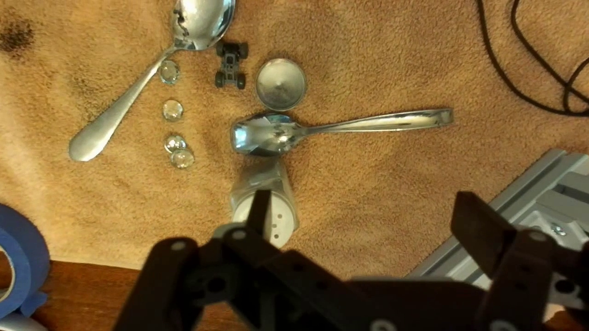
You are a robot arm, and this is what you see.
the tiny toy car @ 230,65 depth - 11 in
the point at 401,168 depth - 13 in
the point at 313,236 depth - 13 in
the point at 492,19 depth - 12 in
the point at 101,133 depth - 11 in
